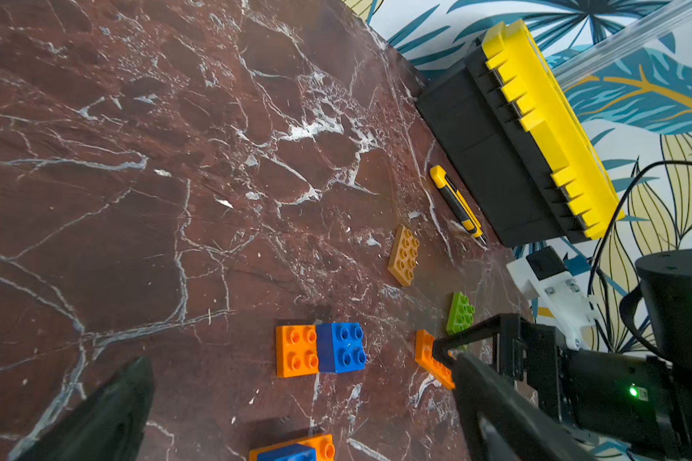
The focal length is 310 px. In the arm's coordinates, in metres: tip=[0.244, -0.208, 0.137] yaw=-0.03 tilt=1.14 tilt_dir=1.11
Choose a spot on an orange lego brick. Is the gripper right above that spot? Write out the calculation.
Orange lego brick: at (295, 339)
Spot straight below the gripper: (154, 372)
Offset right in the image: about 0.092 m
Offset up in the image: about 0.021 m
Image right, in the arm's axes = (cos(yaw), sin(yaw)) = (cos(-0.03), sin(-0.03)) = (1.000, -0.030)
Image up, in the arm's axes = (-sin(yaw), cos(yaw)) = (0.030, 1.000)
Move = offset right * image right + offset up * image up = 0.092 * (1.000, -0.030) + 0.021 * (0.030, 1.000) = (0.093, 0.018) m
Target = tip + move = (0.244, -0.208) + (0.093, 0.018) = (0.337, -0.190) m
Length of the move = sqrt(0.093^2 + 0.018^2) = 0.095 m
Lined up (within 0.02 m)? 0.095 >= 0.02, so no
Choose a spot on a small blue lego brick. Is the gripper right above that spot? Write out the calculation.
Small blue lego brick: at (338, 342)
Spot straight below the gripper: (154, 372)
Offset right in the image: about 0.119 m
Offset up in the image: about 0.019 m
Image right, in the arm's axes = (cos(yaw), sin(yaw)) = (cos(-0.03), sin(-0.03)) = (1.000, -0.030)
Image up, in the arm's axes = (-sin(yaw), cos(yaw)) = (0.030, 1.000)
Move = offset right * image right + offset up * image up = 0.119 * (1.000, -0.030) + 0.019 * (0.030, 1.000) = (0.120, 0.015) m
Target = tip + move = (0.244, -0.208) + (0.120, 0.015) = (0.364, -0.193) m
Length of the move = sqrt(0.120^2 + 0.015^2) = 0.121 m
Lined up (within 0.02 m)? 0.121 >= 0.02, so no
